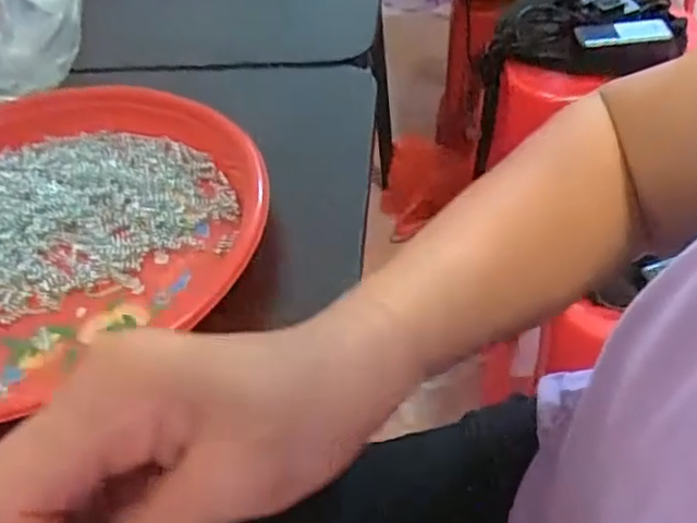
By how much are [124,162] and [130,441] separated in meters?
0.265

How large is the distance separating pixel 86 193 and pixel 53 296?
7.4 centimetres

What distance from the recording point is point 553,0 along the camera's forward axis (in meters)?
1.035

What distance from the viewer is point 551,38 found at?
1.008 metres

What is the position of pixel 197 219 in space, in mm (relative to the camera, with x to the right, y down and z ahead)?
(-83, -22, 386)

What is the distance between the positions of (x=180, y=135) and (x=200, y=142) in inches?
0.67

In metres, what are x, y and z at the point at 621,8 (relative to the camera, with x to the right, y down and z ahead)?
(0.410, -0.377, 1.004)

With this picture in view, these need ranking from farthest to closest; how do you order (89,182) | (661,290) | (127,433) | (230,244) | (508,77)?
1. (508,77)
2. (89,182)
3. (230,244)
4. (661,290)
5. (127,433)

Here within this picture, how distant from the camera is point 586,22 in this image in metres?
1.008

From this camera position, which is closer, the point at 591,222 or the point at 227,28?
the point at 591,222

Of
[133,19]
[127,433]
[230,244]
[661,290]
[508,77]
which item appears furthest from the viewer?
[508,77]

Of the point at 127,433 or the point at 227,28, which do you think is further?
the point at 227,28

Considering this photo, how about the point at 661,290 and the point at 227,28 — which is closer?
the point at 661,290

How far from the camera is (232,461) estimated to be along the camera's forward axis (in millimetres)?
194

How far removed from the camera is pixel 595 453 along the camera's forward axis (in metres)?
0.243

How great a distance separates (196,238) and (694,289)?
253 mm

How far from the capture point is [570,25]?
100.4 centimetres

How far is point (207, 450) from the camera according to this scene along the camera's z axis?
0.630 feet

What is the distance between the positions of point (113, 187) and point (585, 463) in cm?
29.6

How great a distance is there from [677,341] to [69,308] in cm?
28.3

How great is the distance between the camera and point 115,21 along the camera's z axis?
2.338 ft

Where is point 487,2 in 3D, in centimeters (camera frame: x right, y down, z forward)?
(26.3, -48.1, 127.4)

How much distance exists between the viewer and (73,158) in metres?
0.423
